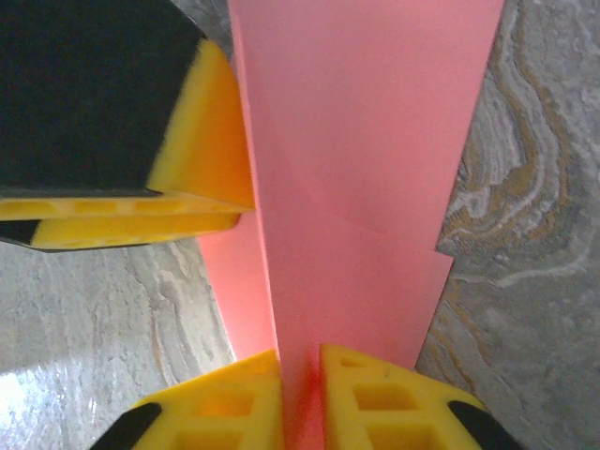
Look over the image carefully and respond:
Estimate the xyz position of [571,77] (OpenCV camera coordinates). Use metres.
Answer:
(0.071, -0.039, 0.095)

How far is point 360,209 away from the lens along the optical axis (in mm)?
106

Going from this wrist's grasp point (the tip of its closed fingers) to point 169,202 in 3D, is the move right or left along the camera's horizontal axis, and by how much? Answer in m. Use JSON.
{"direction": "left", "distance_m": 0.031}

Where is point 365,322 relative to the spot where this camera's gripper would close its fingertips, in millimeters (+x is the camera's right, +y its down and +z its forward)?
(16, -10, 4)

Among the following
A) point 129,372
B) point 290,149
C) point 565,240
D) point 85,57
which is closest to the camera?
point 85,57

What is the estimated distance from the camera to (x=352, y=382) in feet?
0.23

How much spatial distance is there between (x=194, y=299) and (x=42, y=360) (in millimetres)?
90

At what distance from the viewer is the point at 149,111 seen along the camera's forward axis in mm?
68

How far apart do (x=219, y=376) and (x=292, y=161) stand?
0.214ft

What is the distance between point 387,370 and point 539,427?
0.04 metres

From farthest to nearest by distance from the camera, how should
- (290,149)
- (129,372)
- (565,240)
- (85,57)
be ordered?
(129,372) → (290,149) → (565,240) → (85,57)

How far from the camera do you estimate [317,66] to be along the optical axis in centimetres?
12.0

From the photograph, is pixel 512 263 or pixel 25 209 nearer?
pixel 25 209

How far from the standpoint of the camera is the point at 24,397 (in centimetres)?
16.3

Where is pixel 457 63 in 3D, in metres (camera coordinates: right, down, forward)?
(0.045, -0.047, 0.105)

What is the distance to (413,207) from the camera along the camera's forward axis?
4.00 inches

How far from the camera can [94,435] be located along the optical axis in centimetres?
14.0

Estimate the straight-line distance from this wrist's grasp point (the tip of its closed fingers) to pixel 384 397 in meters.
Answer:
0.03

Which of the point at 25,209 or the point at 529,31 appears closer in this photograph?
the point at 25,209

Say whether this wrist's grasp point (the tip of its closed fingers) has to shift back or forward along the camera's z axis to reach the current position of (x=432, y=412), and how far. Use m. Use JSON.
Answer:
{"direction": "back", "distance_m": 0.033}

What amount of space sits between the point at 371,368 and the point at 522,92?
84 mm

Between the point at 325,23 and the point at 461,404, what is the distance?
11.8cm

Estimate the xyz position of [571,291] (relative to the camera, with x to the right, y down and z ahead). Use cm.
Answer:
(6.3, 1.5, 8.5)

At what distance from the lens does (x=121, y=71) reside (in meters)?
0.07

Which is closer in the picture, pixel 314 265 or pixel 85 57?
pixel 85 57

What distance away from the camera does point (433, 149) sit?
4.05 inches

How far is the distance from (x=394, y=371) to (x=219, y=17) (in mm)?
159
